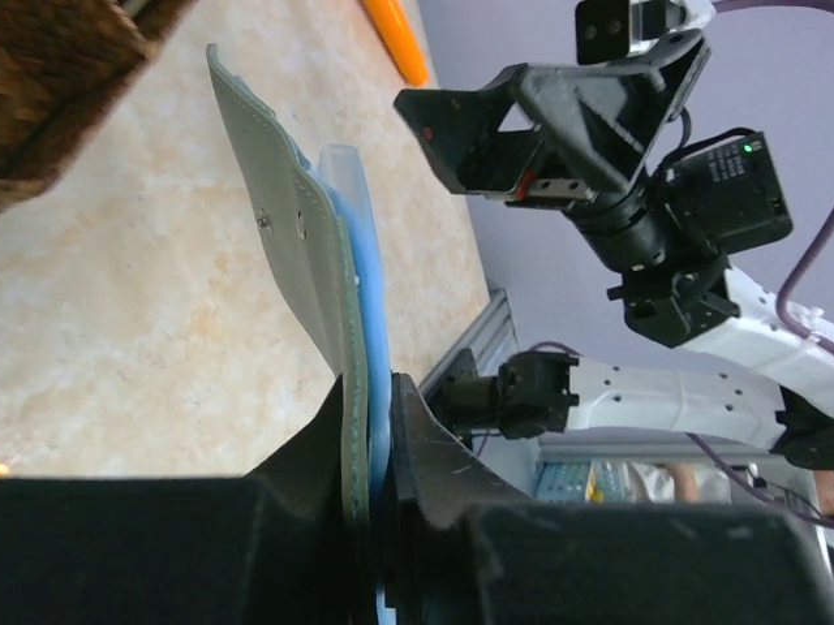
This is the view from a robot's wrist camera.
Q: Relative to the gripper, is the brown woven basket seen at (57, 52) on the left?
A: yes
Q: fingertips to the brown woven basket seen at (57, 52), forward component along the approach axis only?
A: 19.4 cm
